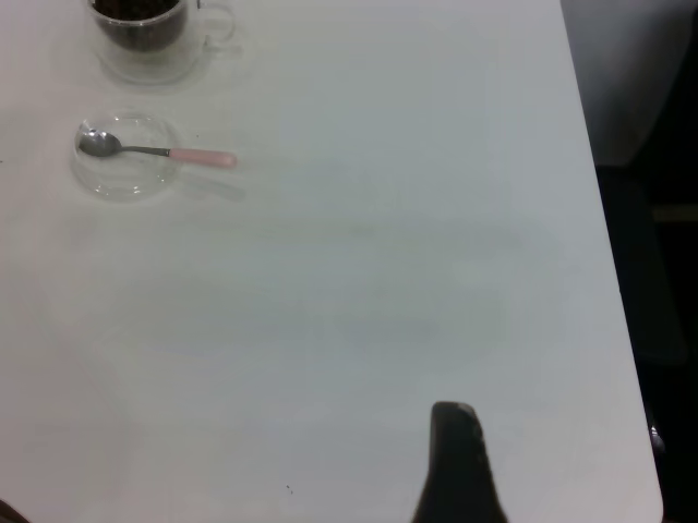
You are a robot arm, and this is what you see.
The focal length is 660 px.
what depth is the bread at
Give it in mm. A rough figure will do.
bread not visible

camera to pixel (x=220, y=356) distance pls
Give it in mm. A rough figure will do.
477mm

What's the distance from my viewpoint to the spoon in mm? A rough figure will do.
558mm

